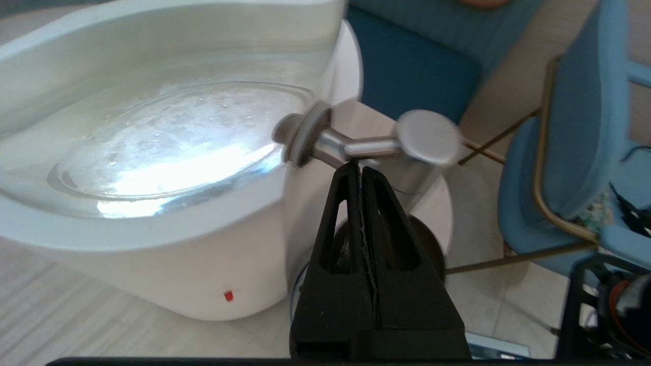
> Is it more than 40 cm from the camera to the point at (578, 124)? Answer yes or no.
yes
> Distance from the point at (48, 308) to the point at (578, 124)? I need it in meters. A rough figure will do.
around 0.82 m
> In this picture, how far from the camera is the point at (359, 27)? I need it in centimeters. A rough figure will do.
around 107 cm
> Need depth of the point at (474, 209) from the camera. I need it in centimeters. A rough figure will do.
around 136 cm
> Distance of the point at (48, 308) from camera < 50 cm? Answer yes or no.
yes
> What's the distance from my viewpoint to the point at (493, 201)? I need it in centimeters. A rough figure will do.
around 138 cm
